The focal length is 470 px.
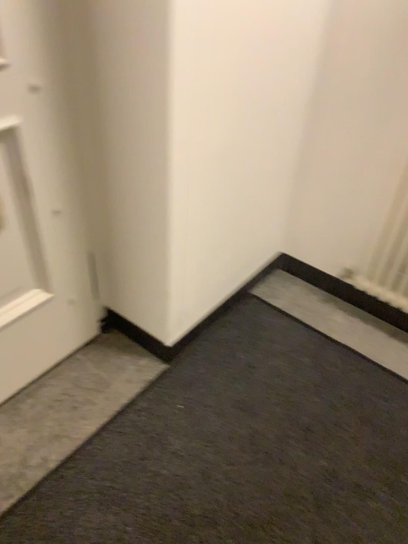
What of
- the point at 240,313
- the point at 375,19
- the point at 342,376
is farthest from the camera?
the point at 240,313

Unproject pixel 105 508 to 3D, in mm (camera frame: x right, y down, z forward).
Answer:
(-275, 660, 1324)

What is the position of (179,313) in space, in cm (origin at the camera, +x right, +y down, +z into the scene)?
(-9, 14, 167)

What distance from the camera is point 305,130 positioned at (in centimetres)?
178

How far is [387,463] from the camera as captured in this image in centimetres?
148

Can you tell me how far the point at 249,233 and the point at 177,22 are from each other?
926mm

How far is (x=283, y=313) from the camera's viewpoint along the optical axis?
1967 mm

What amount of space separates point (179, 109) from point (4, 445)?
44.3 inches

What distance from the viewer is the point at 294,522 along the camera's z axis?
1325 mm

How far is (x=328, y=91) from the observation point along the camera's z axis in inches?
65.2

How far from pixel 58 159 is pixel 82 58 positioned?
273 mm

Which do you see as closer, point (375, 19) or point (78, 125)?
point (78, 125)

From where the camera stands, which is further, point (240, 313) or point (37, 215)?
point (240, 313)

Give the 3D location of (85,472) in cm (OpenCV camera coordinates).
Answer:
(-35, 59, 140)

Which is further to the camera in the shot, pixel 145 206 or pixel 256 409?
pixel 256 409

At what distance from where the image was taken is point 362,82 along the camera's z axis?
1.56 metres

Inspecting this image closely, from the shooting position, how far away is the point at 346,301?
6.62ft

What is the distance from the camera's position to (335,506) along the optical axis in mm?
1366

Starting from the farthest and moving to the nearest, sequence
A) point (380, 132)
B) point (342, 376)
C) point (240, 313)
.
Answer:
point (240, 313), point (342, 376), point (380, 132)

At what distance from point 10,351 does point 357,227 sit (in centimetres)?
132

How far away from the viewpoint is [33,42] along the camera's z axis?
109 centimetres

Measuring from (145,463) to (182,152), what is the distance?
3.01 feet

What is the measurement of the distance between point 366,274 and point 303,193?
0.41m
